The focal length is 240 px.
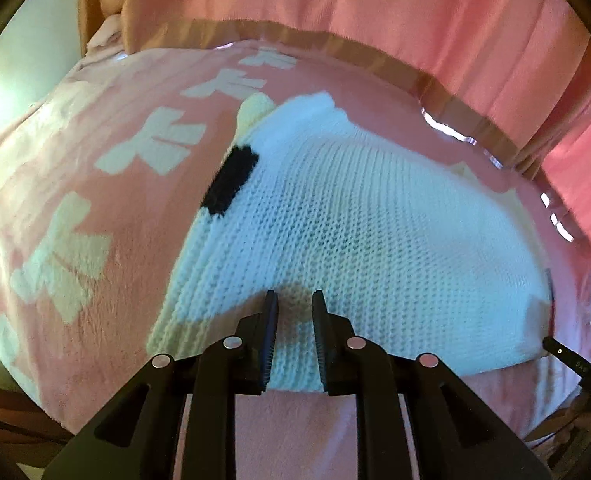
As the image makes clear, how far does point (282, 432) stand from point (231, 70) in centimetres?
42.4

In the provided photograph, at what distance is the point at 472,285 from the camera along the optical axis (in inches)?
6.07

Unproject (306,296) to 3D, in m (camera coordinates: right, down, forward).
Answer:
(0.006, 0.031, 0.127)

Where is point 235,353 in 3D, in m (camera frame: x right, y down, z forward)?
(-0.020, 0.037, 0.071)

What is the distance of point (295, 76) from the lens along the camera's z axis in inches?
12.27

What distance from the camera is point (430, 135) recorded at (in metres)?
0.33

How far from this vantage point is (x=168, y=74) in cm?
25.7

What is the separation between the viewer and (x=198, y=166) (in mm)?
187

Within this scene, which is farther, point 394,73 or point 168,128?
point 394,73

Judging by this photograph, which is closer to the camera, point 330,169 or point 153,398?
point 153,398

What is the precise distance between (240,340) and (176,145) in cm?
19.6

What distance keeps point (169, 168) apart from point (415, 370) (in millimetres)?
216

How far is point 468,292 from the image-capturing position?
15.0 cm

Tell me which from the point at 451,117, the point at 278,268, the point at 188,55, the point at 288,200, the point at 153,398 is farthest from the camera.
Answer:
the point at 451,117

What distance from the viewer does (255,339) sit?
8.1 centimetres

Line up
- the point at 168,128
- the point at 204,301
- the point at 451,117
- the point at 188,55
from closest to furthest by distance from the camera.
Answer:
the point at 204,301
the point at 168,128
the point at 188,55
the point at 451,117

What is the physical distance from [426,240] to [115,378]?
23.9cm

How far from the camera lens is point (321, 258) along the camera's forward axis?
14.1 centimetres

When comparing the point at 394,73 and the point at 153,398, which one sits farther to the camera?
the point at 394,73

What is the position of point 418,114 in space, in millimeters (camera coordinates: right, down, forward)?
(229, -232, 358)

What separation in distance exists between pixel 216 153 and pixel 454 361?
259 millimetres

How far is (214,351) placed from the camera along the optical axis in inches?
2.81

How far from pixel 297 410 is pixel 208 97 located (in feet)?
1.05
